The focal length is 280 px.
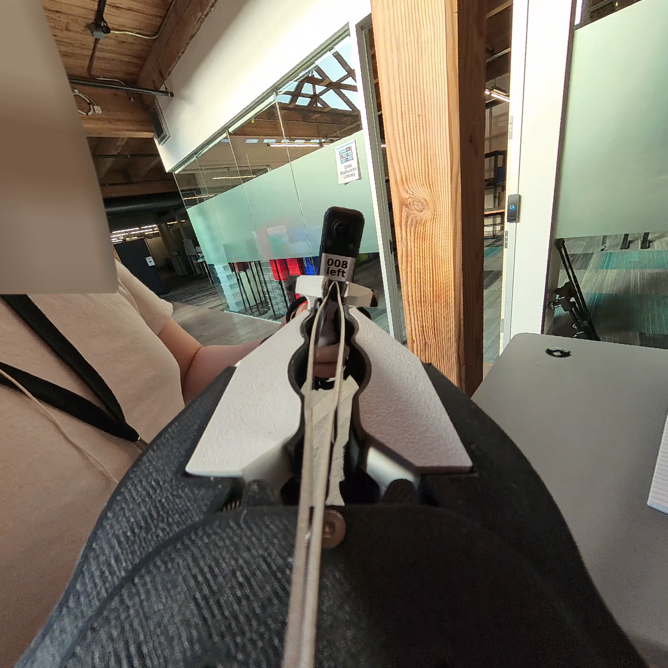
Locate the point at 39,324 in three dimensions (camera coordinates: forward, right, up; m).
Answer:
(0.221, -0.233, 0.007)

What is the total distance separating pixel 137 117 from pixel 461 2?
5.189 meters

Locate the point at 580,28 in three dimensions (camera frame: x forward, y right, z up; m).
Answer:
(1.267, 1.116, 1.384)

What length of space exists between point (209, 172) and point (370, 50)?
8.759ft

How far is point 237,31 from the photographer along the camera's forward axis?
2.461 meters

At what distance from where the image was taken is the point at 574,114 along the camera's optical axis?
1382 millimetres

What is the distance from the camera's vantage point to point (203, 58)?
2.860 meters

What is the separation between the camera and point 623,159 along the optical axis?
1.341m

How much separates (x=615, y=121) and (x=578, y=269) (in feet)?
8.514

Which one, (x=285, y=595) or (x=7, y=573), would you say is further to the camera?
(x=7, y=573)

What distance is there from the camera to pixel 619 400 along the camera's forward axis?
14.26 inches

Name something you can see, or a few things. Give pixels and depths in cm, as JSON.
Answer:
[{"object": "thin steel tweezers", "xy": [311, 506], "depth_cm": 5.7}]

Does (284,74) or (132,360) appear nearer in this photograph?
(132,360)

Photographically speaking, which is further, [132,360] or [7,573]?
[132,360]

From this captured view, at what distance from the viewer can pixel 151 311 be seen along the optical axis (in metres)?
0.386

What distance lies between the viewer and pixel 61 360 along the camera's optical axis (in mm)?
229

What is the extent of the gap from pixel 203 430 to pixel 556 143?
2.038 m

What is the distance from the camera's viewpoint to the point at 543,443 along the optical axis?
327mm
